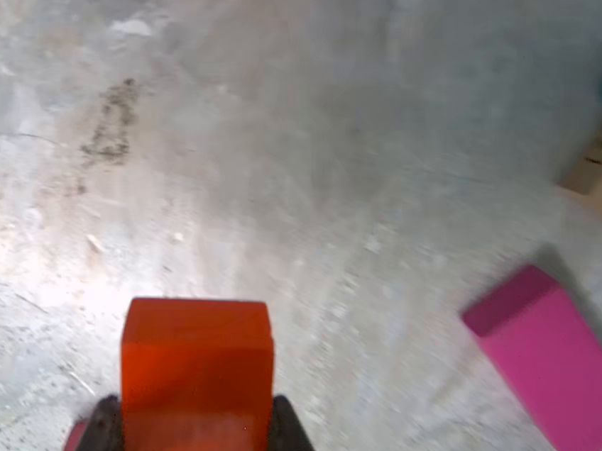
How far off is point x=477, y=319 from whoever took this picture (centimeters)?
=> 18cm
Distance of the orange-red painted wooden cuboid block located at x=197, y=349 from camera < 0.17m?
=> yes
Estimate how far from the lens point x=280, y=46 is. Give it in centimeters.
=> 14cm
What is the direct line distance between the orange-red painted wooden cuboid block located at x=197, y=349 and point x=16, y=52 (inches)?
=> 4in
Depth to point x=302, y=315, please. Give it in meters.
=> 0.17m
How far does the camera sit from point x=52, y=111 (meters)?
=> 0.13m
